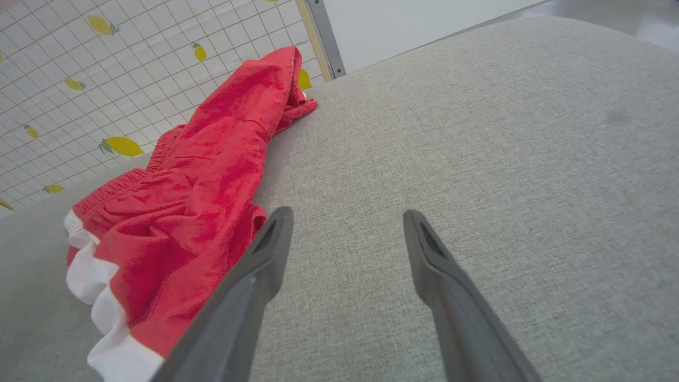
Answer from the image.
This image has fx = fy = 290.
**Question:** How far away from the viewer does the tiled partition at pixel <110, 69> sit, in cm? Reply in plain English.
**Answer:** The range from the camera to the tiled partition at pixel <110, 69> is 74.5 centimeters.

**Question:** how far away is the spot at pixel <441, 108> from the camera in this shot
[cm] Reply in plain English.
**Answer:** From the lens, the spot at pixel <441, 108> is about 24.3 centimeters away.

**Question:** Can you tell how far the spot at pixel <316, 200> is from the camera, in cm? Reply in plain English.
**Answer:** The spot at pixel <316, 200> has a depth from the camera of 20.9 centimeters.

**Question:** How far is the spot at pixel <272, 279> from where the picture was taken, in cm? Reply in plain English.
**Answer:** From the viewpoint of this photo, the spot at pixel <272, 279> is 8.2 centimeters away.

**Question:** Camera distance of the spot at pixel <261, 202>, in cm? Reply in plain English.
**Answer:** The spot at pixel <261, 202> is at a depth of 22.4 centimeters.

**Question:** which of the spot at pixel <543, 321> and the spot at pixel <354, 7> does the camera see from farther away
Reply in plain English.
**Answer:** Of the spot at pixel <543, 321> and the spot at pixel <354, 7>, the more remote from the camera is the spot at pixel <354, 7>.

